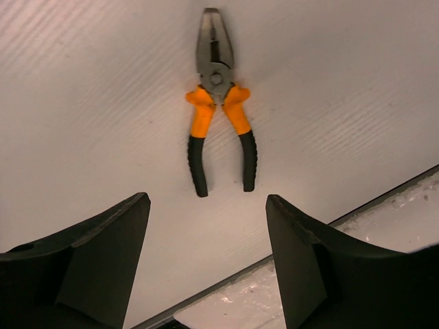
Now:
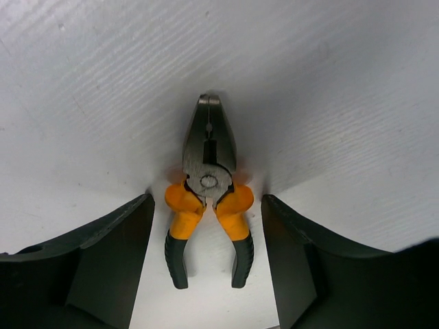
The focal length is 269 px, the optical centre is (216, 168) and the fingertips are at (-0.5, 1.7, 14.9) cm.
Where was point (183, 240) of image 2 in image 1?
[201, 139]
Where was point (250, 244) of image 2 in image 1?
[253, 139]
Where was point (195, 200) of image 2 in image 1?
[208, 97]
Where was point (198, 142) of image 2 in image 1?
[205, 45]
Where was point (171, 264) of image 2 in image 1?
[193, 168]
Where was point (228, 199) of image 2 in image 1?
[231, 92]
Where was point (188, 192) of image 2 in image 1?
[202, 90]
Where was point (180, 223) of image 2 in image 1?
[198, 120]
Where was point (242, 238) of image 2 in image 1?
[246, 132]
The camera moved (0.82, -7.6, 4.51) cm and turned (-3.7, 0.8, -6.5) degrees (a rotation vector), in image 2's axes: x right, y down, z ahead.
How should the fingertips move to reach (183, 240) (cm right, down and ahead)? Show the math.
In image 1: (201, 139)
Lens distortion: small
With the camera's turn undone = (201, 139) rotated by (3.7, -0.8, 6.5) degrees = (201, 120)
Parallax in y = 120 - 240 = -120 px
Pixels from centre = 120 - 168 = -48 px
Depth = (focal length * move down - pixels from centre * move ahead) / parallax = (269 * (-7.6) - (-48) * 4.51) / (-120) = (-2044.4 - (-216.48)) / (-120) = -1827.92 / (-120) = 15.2 cm
Right of the camera = (x - centre x) * depth / focal length = (183 - 216) * 15.2 / 269 = -1.9 cm
Down from the camera = (y - centre y) * depth / focal length = (240 - 168) * 15.2 / 269 = 4.1 cm
From the fingertips = (right, down, depth) - fingertips = (-1.9, 4.1, 15.2) - (-0.5, 1.7, 14.9) = (-1.4, 2.4, 0.3) cm
Between the fingers? maybe
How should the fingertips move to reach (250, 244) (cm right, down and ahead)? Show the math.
In image 1: (253, 139)
Lens distortion: small
With the camera's turn undone = (253, 139) rotated by (3.7, -0.8, 6.5) degrees = (254, 126)
Parallax in y = 126 - 244 = -118 px
Pixels from centre = 126 - 168 = -42 px
Depth = (focal length * move down - pixels from centre * move ahead) / parallax = (269 * (-7.6) - (-42) * 4.51) / (-118) = (-2044.4 - (-189.42)) / (-118) = -1854.98 / (-118) = 15.7 cm
Right of the camera = (x - centre x) * depth / focal length = (250 - 216) * 15.7 / 269 = 2.0 cm
Down from the camera = (y - centre y) * depth / focal length = (244 - 168) * 15.7 / 269 = 4.4 cm
From the fingertips = (right, down, depth) - fingertips = (2.0, 4.4, 15.7) - (-0.5, 1.7, 14.9) = (2.5, 2.7, 0.8) cm
Between the fingers? no
